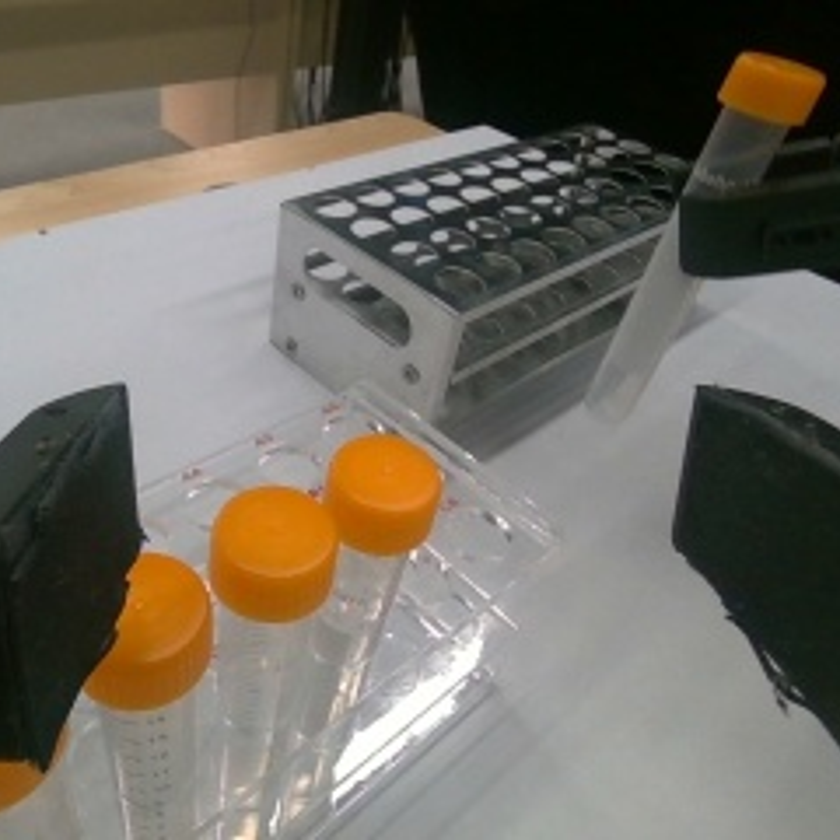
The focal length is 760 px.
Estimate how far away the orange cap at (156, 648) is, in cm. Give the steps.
Physical size ~ 2.1 cm
Edge pixels: (132, 709), (189, 570)
Apparent size = sqrt((189 - 132)**2 + (709 - 570)**2) = 150 px
Distance from the camera = focal length * physical size / apparent size = 760 * 2.1 / 150 = 10.6 cm
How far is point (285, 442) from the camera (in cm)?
21.6
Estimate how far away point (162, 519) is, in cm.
19.0
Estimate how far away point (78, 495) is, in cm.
7.7
